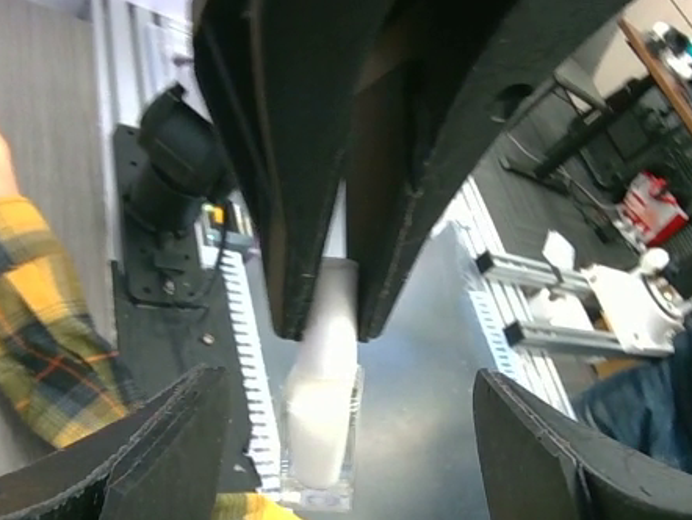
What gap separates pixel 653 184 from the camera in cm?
364.3

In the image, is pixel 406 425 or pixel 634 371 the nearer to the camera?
pixel 406 425

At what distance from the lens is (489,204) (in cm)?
294.3

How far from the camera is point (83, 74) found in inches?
24.69

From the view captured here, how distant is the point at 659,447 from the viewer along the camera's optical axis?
90.0 cm

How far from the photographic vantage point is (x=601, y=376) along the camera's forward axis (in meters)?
1.035

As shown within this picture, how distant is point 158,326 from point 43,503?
45.4cm

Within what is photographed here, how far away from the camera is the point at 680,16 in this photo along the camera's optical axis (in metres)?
4.012

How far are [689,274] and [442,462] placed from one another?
56.1 centimetres

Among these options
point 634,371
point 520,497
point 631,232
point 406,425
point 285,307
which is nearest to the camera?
point 520,497

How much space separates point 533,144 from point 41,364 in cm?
369.5

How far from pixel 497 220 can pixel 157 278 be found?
8.297ft

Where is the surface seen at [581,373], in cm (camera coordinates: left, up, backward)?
(-40.3, -19.4, -102.6)

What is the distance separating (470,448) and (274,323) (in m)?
0.537

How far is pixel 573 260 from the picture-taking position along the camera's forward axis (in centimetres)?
317.0

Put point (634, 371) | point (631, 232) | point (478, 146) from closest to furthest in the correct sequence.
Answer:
point (478, 146) → point (634, 371) → point (631, 232)

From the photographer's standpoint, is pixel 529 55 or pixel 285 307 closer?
pixel 529 55

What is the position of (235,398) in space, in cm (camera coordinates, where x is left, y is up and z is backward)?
(9.2, -11.6, -50.8)

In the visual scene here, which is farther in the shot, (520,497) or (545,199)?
(545,199)

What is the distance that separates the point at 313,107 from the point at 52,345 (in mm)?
360

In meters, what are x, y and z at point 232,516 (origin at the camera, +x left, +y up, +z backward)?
(0.070, -0.158, -0.371)

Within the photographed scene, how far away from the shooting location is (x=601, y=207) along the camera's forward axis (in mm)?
3767

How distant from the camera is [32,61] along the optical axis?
1.961ft
